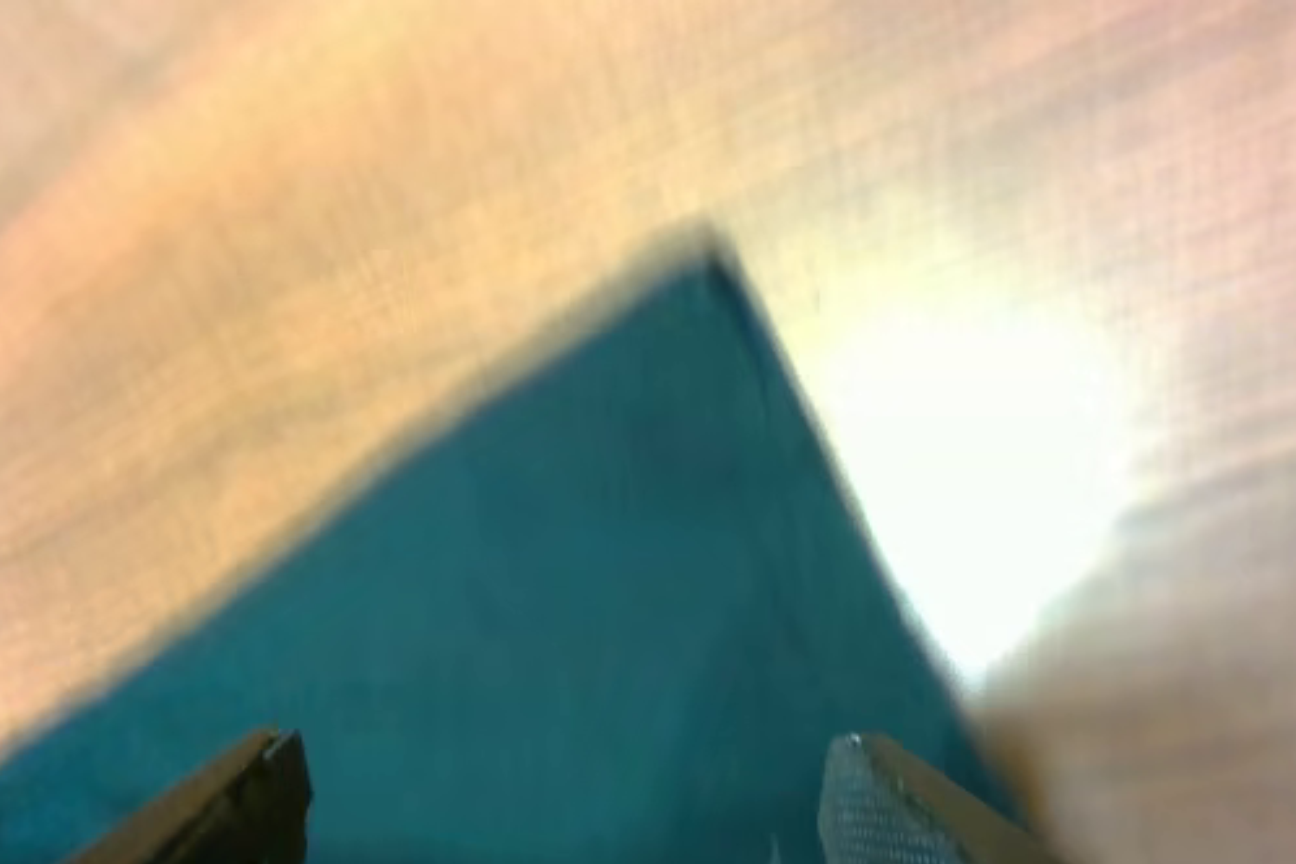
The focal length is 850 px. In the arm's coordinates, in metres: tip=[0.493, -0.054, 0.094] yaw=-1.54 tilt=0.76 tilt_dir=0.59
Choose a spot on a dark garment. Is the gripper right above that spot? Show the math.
Dark garment: at (566, 649)
Going straight down, the gripper lands at: (775, 705)
Error right in the image ≈ -0.052 m
Error up in the image ≈ 0.012 m
Image right, in the arm's axes = (cos(yaw), sin(yaw)) = (cos(-1.54), sin(-1.54)) = (0.031, -1.000)
Image up, in the arm's axes = (-sin(yaw), cos(yaw)) = (1.000, 0.031)
Move = error right × image right + error up × image up = -0.052 × (0.031, -1.000) + 0.012 × (1.000, 0.031) = (0.010, 0.052) m
Goal = tip + move = (0.493, -0.054) + (0.010, 0.052) = (0.503, -0.002) m
Length of the move = √(0.010² + 0.052²) = 0.053 m
Lined up (within 0.02 m)? 0.053 ≥ 0.02, so no
